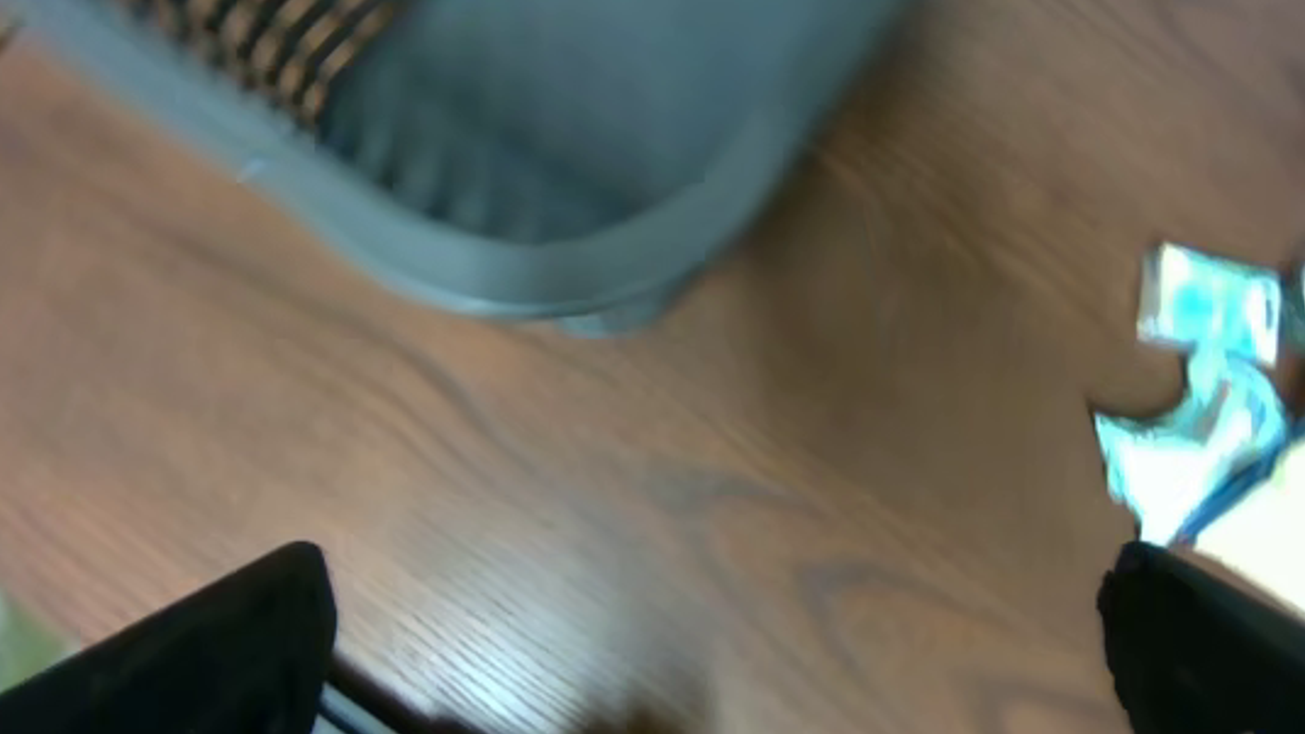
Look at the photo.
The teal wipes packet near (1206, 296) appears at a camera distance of 18.3 inches.
